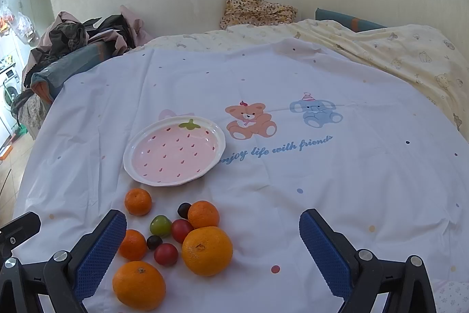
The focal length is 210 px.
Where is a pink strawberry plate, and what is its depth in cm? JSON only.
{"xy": [174, 151], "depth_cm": 42.3}
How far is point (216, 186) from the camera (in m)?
0.34
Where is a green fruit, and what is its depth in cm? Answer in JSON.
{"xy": [161, 225], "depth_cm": 27.8}
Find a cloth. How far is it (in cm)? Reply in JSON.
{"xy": [242, 9], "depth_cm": 133.5}
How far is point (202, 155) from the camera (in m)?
0.40
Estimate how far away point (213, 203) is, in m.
0.31
